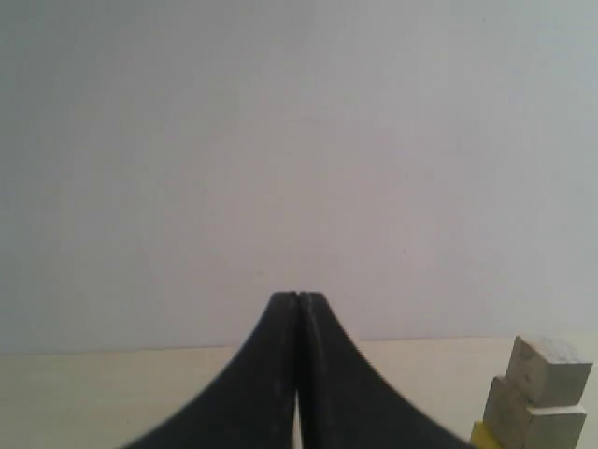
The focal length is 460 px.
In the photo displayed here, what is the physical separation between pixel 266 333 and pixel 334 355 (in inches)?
0.60

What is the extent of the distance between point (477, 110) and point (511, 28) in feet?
0.402

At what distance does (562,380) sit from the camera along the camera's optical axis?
1.124 ft

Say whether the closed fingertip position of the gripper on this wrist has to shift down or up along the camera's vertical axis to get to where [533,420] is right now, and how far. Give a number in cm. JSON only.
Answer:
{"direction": "down", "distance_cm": 12.8}

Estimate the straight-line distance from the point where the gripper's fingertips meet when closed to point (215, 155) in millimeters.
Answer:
533

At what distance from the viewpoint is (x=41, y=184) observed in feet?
1.955

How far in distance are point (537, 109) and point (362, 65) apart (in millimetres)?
299

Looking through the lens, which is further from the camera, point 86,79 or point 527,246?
point 527,246

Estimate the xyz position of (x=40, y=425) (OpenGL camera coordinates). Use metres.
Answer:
(-0.291, -0.250, -0.526)

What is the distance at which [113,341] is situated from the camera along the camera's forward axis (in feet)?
2.206

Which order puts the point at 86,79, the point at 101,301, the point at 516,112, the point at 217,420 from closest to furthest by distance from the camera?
1. the point at 217,420
2. the point at 86,79
3. the point at 101,301
4. the point at 516,112

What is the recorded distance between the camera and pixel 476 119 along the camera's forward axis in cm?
70.1

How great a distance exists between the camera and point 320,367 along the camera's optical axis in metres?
0.081

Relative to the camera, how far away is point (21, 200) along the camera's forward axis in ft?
1.952

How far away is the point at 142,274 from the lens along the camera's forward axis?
0.655 metres

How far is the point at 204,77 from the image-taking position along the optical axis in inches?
23.54

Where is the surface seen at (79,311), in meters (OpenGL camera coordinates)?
(-0.304, -0.151, -0.649)

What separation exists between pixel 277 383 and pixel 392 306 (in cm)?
72.2

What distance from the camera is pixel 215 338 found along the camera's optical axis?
2.319 ft

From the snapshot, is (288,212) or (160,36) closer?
(160,36)

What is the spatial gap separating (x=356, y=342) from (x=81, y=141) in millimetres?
515

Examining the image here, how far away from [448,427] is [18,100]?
26.49 inches

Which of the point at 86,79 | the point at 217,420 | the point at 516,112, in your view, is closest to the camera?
the point at 217,420

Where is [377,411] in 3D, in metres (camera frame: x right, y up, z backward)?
(0.012, -0.030, -0.068)

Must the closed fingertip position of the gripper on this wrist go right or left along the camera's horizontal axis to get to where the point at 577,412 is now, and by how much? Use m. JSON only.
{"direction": "right", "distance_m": 0.209}

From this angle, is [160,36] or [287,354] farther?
[160,36]

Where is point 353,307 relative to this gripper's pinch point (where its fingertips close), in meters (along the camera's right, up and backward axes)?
(0.090, -0.136, -0.629)
